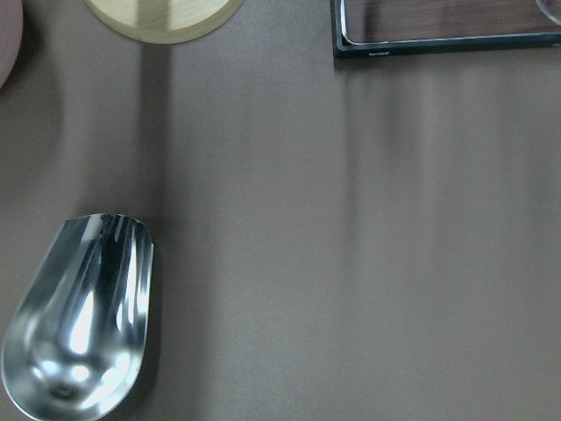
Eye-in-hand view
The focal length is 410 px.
**Question:** How far into the scene is the spot at pixel (15, 96), counting from the camera?
[a] 157 millimetres
[b] 320 millimetres
[c] 77 millimetres
[d] 38 millimetres
**Answer:** b

**Question:** Can you estimate how far the spot at pixel (244, 60) is from the spot at pixel (15, 96)?
[a] 327 millimetres
[b] 184 millimetres
[c] 580 millimetres
**Answer:** b

**Question:** does the spot at pixel (269, 393) exceed 560 millimetres in distance from the camera
[a] No
[b] Yes
**Answer:** a

